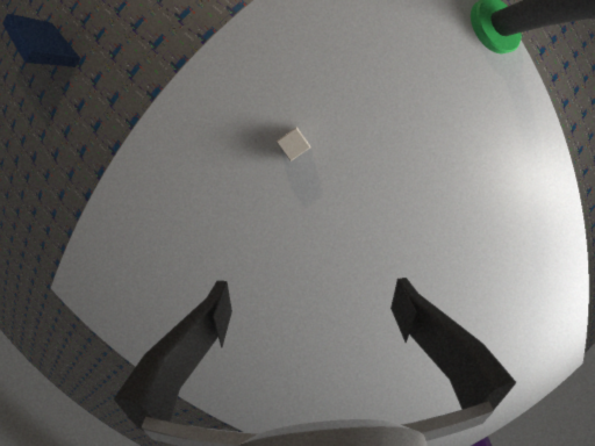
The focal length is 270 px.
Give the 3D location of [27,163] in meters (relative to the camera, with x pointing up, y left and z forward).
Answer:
(0.413, 1.866, 1.208)

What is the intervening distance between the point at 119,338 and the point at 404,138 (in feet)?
2.219

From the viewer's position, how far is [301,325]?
1.477 feet

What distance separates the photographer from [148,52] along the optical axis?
1027 millimetres

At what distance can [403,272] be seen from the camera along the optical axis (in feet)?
1.343

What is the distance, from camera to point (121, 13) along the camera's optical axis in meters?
0.927

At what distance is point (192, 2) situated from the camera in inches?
37.05

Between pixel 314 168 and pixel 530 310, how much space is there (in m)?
0.594

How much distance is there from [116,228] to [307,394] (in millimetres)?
513

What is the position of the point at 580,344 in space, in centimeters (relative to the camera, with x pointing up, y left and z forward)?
(-43.8, -102.0, 53.7)

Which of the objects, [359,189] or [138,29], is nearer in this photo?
[359,189]

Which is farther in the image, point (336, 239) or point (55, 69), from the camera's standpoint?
point (55, 69)

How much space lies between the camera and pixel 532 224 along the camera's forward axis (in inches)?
14.80

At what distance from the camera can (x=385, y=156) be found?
34.5 centimetres

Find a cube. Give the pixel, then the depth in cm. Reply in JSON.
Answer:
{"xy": [293, 144], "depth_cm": 31.4}

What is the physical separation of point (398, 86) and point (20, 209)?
247.3 centimetres

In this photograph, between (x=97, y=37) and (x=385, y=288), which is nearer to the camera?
(x=385, y=288)

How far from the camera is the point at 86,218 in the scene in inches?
15.12
